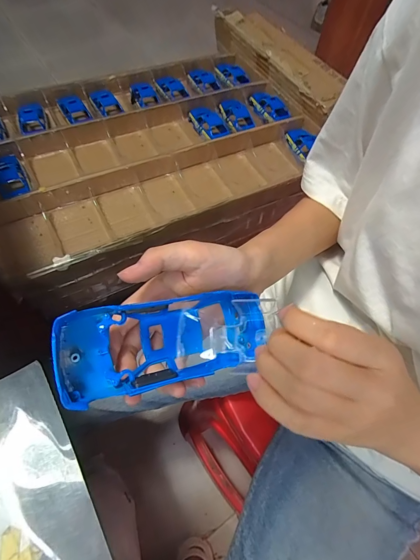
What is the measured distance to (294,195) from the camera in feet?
1.989

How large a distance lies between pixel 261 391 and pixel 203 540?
807mm

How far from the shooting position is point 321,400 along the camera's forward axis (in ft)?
0.483

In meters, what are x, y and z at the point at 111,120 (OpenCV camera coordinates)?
(-0.198, -0.321, 0.617)

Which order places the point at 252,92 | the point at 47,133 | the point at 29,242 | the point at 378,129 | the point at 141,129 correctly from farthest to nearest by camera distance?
1. the point at 252,92
2. the point at 141,129
3. the point at 47,133
4. the point at 29,242
5. the point at 378,129

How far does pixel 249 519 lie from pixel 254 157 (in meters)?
0.606

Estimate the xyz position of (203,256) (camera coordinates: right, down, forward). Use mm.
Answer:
(-4, -15, 201)

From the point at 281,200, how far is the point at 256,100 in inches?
12.06

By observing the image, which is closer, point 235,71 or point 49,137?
point 49,137

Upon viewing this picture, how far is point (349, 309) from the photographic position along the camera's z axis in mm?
335

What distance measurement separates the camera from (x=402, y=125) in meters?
0.226

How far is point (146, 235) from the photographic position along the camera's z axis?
0.476 meters

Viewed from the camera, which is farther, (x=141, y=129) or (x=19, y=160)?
(x=141, y=129)

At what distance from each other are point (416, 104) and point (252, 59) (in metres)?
0.766

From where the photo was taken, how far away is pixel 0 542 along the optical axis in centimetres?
17.7

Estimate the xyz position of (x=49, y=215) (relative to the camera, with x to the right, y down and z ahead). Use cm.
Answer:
(-28.0, -11.2, 53.4)

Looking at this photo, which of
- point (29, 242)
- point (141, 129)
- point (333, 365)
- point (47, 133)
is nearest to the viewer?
point (333, 365)

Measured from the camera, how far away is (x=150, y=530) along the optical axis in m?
0.716

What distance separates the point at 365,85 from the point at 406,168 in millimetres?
80

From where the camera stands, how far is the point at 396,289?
0.812 ft

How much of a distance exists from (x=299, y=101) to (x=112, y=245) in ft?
1.756

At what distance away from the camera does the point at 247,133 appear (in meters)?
0.629

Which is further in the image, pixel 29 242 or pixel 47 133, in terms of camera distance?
pixel 47 133
